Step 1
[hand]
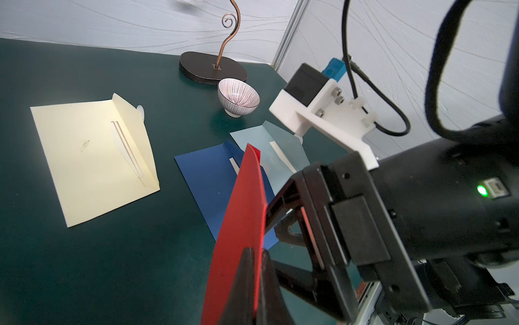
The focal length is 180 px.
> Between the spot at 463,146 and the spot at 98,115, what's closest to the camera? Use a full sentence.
Comparing the spot at 463,146 with the spot at 98,115, the nearer to the camera is the spot at 463,146.
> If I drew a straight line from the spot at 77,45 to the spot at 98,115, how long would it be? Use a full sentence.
The direct distance between the spot at 77,45 and the spot at 98,115 works out to 23.7cm.
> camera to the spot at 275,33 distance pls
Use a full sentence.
In camera coordinates, the spot at 275,33 has a depth of 72.7cm.
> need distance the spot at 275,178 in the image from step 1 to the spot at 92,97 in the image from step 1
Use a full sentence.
The segment joining the spot at 275,178 in the image from step 1 and the spot at 92,97 in the image from step 1 has a length of 39.6cm.
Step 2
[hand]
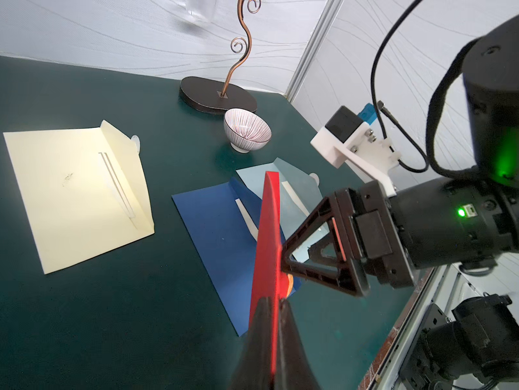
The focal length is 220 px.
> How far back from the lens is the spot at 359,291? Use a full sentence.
From the viewpoint of this photo, the spot at 359,291 is 13.3cm away.
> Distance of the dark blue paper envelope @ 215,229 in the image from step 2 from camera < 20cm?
no
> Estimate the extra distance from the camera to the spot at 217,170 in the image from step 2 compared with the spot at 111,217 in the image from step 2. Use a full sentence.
How much farther the spot at 217,170 in the image from step 2 is than the spot at 111,217 in the image from step 2 from the camera: 13.4cm.
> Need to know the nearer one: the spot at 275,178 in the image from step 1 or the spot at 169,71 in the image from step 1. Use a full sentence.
Between the spot at 275,178 in the image from step 1 and the spot at 169,71 in the image from step 1, the one more in the foreground is the spot at 275,178 in the image from step 1.
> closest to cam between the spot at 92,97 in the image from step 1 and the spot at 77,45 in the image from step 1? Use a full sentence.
Of the spot at 92,97 in the image from step 1 and the spot at 77,45 in the image from step 1, nearest the camera position is the spot at 92,97 in the image from step 1.
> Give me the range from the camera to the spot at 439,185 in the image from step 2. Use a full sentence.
The estimated depth of the spot at 439,185 in the image from step 2 from the camera is 13.7cm.
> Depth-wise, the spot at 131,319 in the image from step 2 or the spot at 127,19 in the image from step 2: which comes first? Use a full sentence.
Between the spot at 127,19 in the image from step 2 and the spot at 131,319 in the image from step 2, the nearer to the camera turns out to be the spot at 131,319 in the image from step 2.
